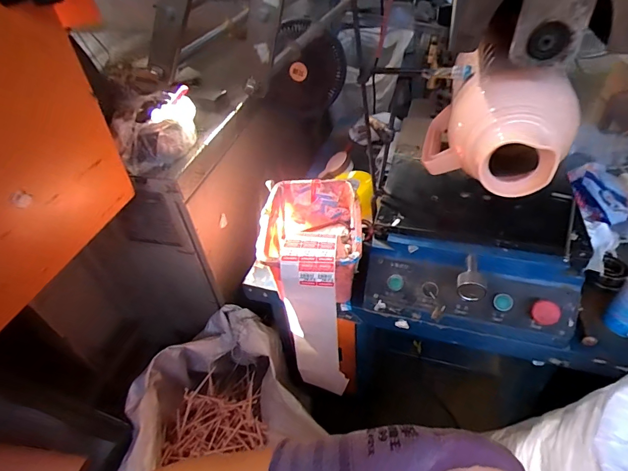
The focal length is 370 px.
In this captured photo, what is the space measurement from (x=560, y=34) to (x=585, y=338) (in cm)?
47.1

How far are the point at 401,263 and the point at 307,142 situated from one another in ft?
1.757

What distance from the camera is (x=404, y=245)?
618 millimetres

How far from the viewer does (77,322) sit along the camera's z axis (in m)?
0.670

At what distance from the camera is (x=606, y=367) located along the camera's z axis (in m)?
0.573

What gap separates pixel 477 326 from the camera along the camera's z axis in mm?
612

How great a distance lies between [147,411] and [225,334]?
206 mm

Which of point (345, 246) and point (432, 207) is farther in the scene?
point (345, 246)

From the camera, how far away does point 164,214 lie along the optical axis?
2.055 feet

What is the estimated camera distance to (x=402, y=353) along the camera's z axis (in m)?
0.986

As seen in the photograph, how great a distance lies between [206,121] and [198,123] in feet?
0.060

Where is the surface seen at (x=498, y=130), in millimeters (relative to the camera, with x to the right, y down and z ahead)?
(206, -118, 413)

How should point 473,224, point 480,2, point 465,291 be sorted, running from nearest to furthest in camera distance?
point 480,2
point 465,291
point 473,224

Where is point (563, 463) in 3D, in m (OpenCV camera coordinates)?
(0.334, 0.305, 0.494)

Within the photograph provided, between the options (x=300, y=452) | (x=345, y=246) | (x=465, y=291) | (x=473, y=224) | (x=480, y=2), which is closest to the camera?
(x=300, y=452)

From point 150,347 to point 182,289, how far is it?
0.528 ft

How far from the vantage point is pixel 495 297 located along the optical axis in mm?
589

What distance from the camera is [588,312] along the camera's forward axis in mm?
637

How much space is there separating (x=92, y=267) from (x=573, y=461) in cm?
74.8

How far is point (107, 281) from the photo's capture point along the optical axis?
0.655 meters

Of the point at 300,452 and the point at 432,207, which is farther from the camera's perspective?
the point at 432,207

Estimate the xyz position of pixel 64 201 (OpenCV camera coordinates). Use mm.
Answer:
(-280, -38, 413)

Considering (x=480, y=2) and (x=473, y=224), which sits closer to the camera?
(x=480, y=2)
